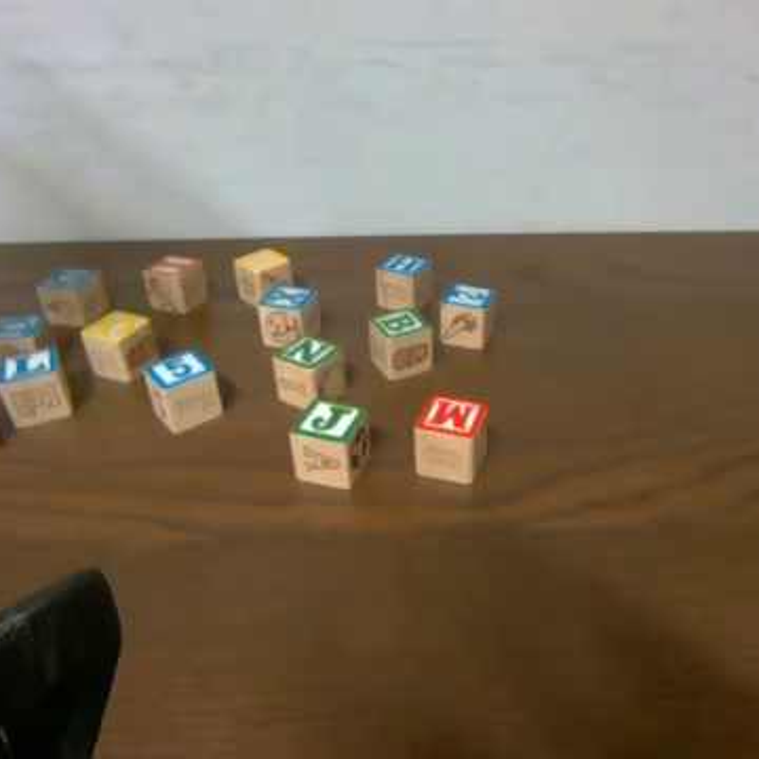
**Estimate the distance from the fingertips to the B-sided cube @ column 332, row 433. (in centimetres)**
23.9 cm in a straight line.

